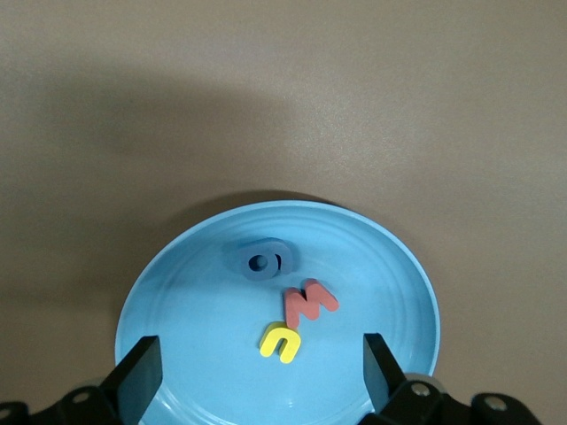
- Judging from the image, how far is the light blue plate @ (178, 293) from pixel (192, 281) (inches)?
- 0.4 inches.
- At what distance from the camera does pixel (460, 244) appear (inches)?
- 9.0 inches.
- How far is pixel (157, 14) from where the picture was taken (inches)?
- 6.9 inches.
